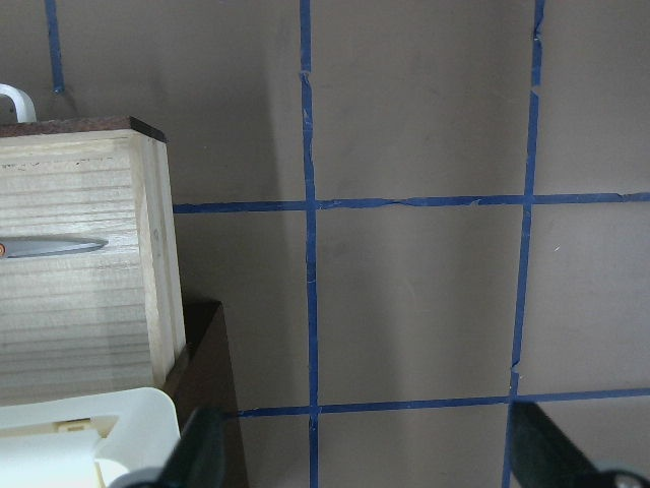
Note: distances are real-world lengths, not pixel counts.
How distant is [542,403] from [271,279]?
360 mm

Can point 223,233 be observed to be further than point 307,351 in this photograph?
No

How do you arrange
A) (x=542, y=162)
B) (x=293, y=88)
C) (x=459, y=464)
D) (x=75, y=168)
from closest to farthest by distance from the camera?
(x=75, y=168)
(x=293, y=88)
(x=542, y=162)
(x=459, y=464)

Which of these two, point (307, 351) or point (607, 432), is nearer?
point (307, 351)

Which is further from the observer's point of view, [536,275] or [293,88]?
[536,275]

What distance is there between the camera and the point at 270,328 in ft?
1.723

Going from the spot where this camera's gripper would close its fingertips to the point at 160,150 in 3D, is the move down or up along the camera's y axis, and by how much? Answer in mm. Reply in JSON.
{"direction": "up", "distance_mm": 130}

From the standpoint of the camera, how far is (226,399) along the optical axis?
0.487 m

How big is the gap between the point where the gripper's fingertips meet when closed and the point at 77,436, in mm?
187

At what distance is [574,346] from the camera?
55.4 cm

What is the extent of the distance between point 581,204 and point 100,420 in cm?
50.2

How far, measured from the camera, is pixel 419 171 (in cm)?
50.1

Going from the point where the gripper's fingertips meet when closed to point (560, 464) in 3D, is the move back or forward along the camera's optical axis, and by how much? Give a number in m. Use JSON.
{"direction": "back", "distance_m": 0.047}

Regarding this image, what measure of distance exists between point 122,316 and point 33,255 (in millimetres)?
86

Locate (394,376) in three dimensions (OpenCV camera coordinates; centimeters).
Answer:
(7.4, 15.8, 54.6)

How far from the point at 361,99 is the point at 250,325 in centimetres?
27.2

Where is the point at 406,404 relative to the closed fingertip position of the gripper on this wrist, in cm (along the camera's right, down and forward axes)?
(7.9, 13.3, 39.5)

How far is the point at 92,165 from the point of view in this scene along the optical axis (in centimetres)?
36.2

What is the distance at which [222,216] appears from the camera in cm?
49.7

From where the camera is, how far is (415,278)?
52.4 cm

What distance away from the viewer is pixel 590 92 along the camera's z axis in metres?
0.496

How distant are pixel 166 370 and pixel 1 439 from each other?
0.106 m

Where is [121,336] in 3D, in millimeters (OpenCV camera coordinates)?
(-173, 79, 388)

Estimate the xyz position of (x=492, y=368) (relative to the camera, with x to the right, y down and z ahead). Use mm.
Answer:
(190, 150, 552)

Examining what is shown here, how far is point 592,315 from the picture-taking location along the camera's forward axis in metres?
0.548

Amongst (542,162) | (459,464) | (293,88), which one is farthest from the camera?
(459,464)

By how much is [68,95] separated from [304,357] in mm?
366
